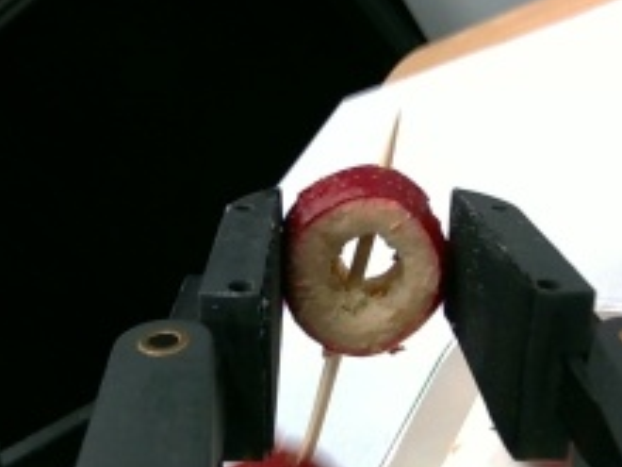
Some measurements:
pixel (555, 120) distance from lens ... 324 millimeters
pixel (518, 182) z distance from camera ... 309 millimeters
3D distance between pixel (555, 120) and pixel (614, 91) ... 32 millimeters
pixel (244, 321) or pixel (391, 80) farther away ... Pixel (391, 80)
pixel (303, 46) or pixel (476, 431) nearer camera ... Pixel (476, 431)
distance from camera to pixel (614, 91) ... 303 millimeters
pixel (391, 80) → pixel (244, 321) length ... 563 millimeters
